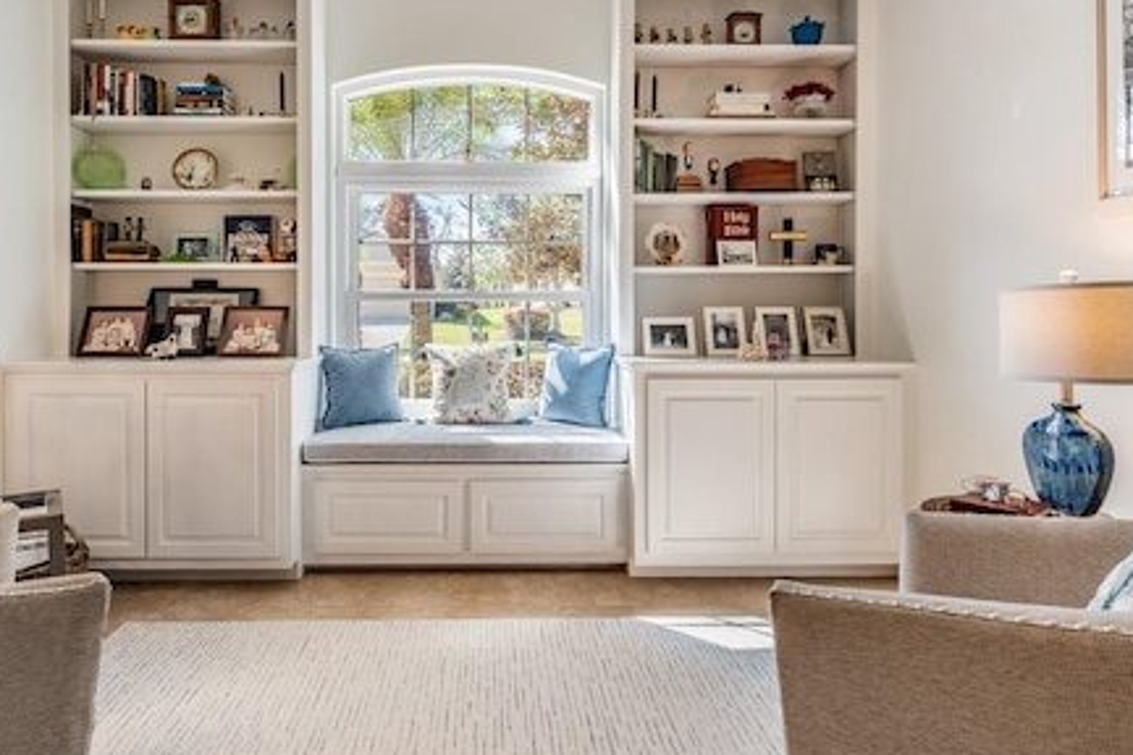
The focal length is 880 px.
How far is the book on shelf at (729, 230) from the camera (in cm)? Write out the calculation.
Endpoints: (717, 203), (717, 264)
True span ≈ 28.9 cm
Apparent span = 264 − 203 = 61 px
Depth = focal length × true span / apparent span = 880 × 28.9 / 61 = 416.9 cm
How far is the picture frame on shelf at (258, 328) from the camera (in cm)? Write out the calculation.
Endpoints: (219, 331), (290, 331)
True span ≈ 32.5 cm
Apparent span = 290 − 219 = 71 px
Depth = focal length × true span / apparent span = 880 × 32.5 / 71 = 402.8 cm
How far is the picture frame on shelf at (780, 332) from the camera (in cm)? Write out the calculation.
Endpoints: (777, 305), (777, 360)
True span ≈ 25.3 cm
Apparent span = 360 − 305 = 55 px
Depth = focal length × true span / apparent span = 880 × 25.3 / 55 = 404.8 cm
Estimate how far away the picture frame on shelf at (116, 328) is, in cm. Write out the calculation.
Endpoints: (79, 331), (147, 331)
True span ≈ 30.7 cm
Apparent span = 147 − 79 = 68 px
Depth = focal length × true span / apparent span = 880 × 30.7 / 68 = 397.3 cm
